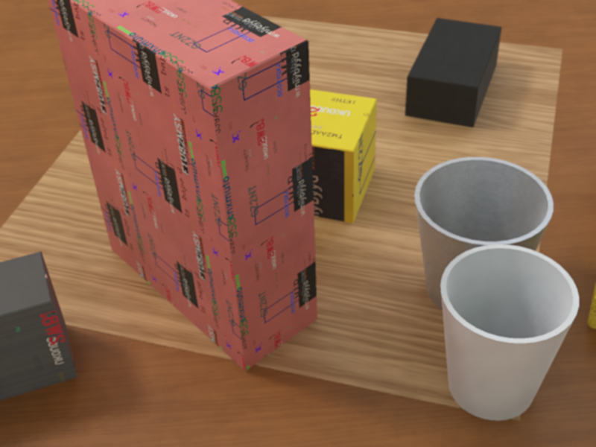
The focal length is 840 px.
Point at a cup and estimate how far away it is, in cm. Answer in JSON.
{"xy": [477, 211], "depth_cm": 57.2}
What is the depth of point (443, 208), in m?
0.566
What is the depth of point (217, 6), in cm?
44.8
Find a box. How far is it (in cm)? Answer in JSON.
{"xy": [453, 72], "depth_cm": 70.3}
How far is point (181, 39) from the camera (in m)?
0.424
